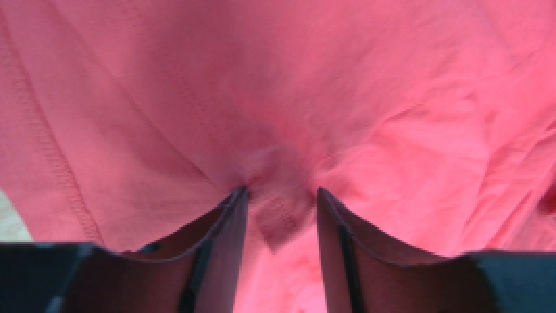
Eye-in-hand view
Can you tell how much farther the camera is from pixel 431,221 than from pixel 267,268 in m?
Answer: 0.049m.
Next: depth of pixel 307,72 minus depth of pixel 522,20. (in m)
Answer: -0.048m.
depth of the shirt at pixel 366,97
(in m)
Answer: 0.157m.
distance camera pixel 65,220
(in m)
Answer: 0.121m.
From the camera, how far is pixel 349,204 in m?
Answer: 0.186m.
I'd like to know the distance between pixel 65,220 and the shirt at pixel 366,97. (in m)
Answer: 0.158m.
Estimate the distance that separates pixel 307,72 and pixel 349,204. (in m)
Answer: 0.093m.
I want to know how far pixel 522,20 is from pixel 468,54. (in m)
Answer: 0.054m.
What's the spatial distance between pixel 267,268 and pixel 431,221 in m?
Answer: 0.144m.
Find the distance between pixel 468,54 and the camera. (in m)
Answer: 0.172m.
